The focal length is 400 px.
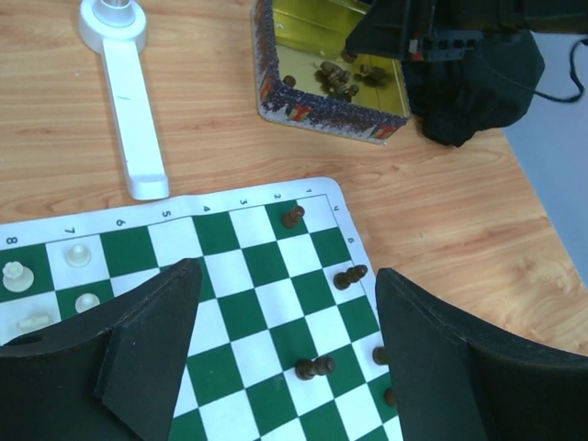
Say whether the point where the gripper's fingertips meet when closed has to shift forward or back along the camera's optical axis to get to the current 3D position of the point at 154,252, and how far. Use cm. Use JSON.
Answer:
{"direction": "forward", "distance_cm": 17.1}

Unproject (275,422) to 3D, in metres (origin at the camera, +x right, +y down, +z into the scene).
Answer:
(-0.015, 0.159, 0.310)

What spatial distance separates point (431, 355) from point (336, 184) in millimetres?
351

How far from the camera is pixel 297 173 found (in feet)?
1.369

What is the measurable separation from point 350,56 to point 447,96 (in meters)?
0.136

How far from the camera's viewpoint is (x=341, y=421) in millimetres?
333

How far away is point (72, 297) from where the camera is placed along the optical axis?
11.07 inches

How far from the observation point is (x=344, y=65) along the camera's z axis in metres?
0.518

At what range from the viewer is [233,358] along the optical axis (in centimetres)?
31.4

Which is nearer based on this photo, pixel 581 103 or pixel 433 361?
pixel 433 361

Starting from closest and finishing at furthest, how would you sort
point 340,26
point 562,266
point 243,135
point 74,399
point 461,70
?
point 74,399, point 243,135, point 461,70, point 340,26, point 562,266

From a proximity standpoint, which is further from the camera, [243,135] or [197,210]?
[243,135]

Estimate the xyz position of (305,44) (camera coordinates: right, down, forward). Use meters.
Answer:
(0.014, -0.223, 0.502)

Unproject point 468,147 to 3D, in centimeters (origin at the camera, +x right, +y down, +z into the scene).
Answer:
(25.1, -10.5, 57.4)

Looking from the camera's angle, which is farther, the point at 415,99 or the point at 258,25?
the point at 415,99

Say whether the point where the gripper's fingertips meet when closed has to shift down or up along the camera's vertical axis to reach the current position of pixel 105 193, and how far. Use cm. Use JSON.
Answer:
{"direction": "up", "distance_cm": 4.2}

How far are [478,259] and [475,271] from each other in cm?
1.9

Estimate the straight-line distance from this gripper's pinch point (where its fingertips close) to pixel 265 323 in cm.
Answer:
20.1

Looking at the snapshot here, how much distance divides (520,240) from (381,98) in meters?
0.273

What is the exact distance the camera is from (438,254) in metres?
0.462

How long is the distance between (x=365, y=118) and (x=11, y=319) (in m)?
0.366

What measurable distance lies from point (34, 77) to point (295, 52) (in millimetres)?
285

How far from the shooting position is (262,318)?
0.338 metres

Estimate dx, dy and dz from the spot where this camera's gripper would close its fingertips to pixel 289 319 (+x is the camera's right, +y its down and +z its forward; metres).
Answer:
(-0.001, 0.067, 0.200)

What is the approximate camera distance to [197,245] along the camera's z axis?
1.110 ft

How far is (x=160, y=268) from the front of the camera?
1.038 feet

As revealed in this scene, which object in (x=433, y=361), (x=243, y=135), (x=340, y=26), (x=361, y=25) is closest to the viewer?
(x=433, y=361)
